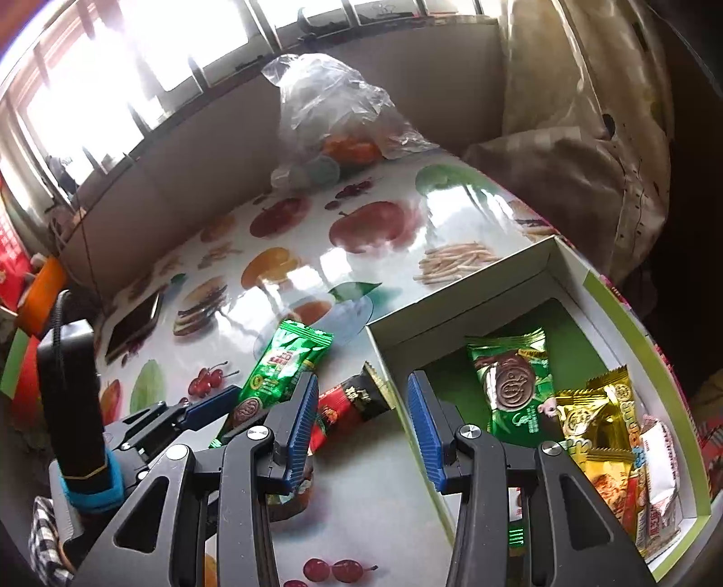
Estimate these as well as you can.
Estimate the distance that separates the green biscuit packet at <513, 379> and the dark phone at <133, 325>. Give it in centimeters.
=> The distance is about 48.6 cm.
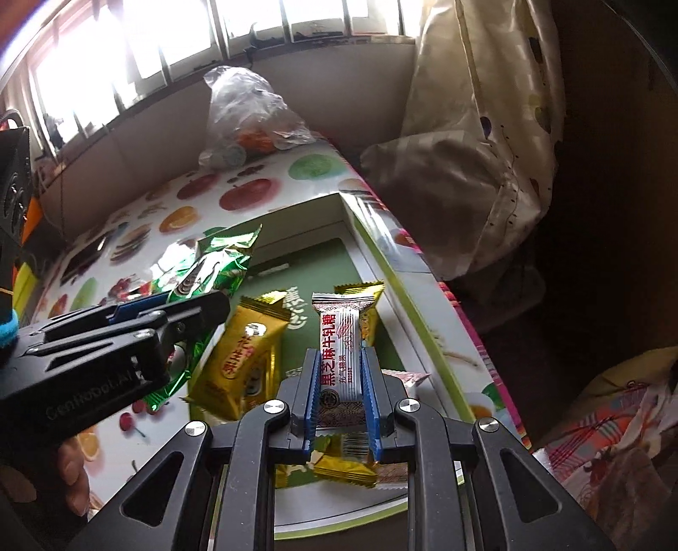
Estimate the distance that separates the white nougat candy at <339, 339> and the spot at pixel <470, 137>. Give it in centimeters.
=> The distance is about 51.2 cm.
